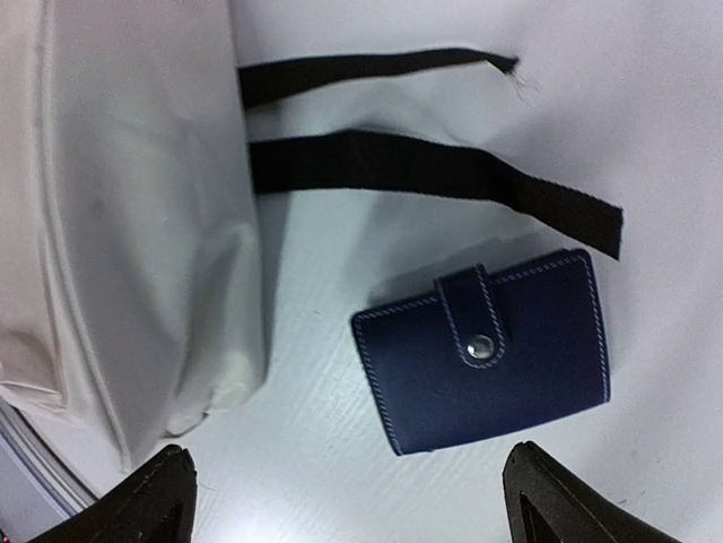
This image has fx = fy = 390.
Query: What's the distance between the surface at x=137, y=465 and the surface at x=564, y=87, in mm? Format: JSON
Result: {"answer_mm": 238}
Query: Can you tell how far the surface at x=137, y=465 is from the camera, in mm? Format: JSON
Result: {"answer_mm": 126}
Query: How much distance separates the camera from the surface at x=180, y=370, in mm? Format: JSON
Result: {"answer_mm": 148}
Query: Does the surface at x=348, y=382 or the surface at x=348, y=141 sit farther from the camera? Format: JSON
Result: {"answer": "surface at x=348, y=382"}
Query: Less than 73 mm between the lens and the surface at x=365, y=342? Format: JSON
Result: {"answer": false}
